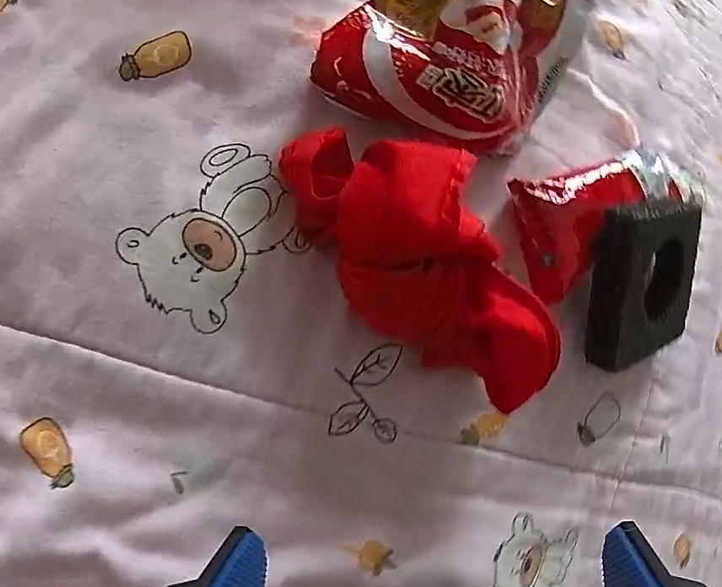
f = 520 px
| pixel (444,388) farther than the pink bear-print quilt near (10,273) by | 52 mm |
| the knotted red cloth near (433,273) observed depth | 143 mm |
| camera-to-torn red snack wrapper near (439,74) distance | 147 mm |
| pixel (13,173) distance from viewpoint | 132 mm |
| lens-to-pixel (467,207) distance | 190 mm |
